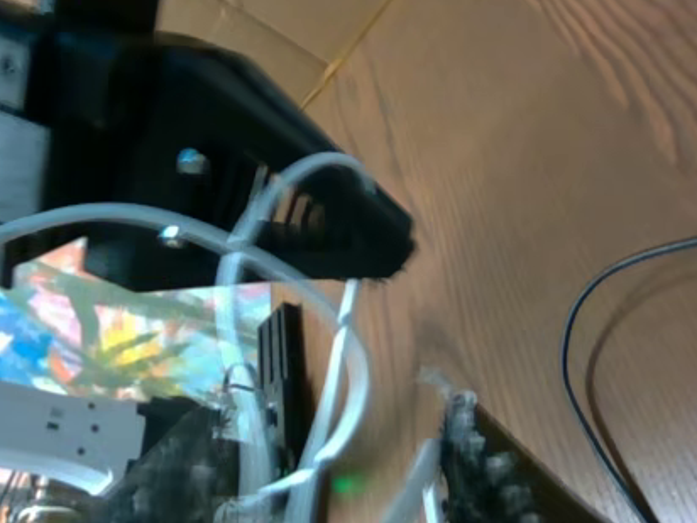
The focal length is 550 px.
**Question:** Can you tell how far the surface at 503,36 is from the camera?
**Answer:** 517 millimeters

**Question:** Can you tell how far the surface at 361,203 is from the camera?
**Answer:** 149 millimeters

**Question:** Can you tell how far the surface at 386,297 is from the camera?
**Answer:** 520 millimeters

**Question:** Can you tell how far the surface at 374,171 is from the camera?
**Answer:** 621 millimeters

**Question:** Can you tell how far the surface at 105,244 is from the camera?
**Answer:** 145 millimeters

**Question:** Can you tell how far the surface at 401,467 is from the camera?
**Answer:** 427 millimeters

